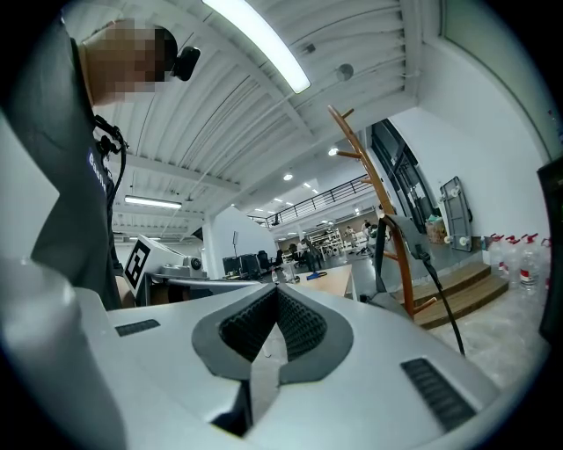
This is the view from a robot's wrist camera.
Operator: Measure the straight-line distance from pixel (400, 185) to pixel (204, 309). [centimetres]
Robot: 568.6 centimetres
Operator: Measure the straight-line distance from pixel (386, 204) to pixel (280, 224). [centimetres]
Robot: 501.0 centimetres
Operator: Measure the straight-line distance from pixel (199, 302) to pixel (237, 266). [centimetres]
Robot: 370.9 centimetres
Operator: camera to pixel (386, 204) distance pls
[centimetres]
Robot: 37.6 centimetres
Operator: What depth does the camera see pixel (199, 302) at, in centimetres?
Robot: 6.8 centimetres
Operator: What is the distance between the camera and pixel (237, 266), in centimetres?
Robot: 340.6 centimetres
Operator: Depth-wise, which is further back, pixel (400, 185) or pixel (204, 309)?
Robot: pixel (400, 185)
